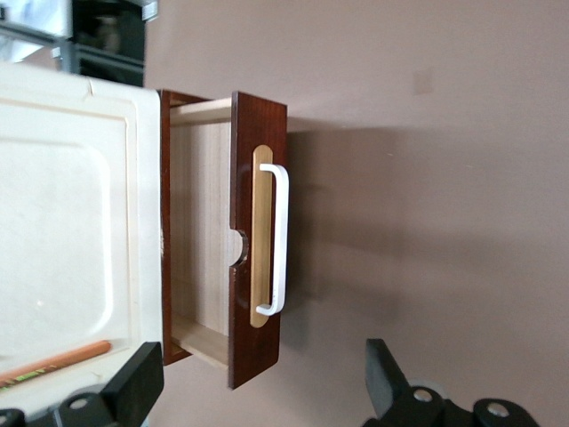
Getting the TCP in line with the smooth white handle takes 1 cm to the right and 3 cm up.
The lateral correction needed for the drawer @ (220, 211) is to the left.
To be level with the drawer @ (220, 211), the gripper must still advance 32 cm.
